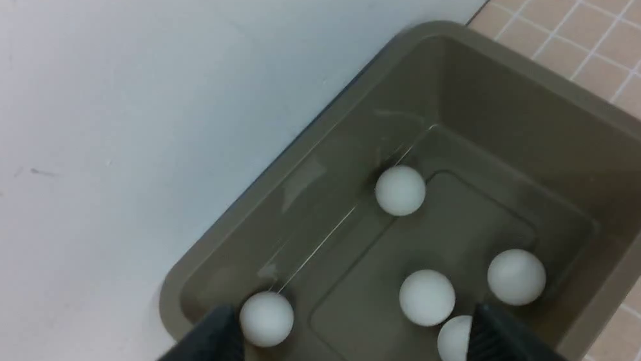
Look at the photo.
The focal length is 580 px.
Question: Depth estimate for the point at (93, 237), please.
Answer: 12.4 in

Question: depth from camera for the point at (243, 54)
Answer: 13.1 in

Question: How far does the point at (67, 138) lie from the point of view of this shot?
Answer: 10.5 in

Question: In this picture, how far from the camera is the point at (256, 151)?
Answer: 15.6 in

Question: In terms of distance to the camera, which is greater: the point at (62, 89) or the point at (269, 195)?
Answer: The point at (269, 195)

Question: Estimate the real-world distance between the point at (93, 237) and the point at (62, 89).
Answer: 3.7 in

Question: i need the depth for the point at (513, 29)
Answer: 21.7 in

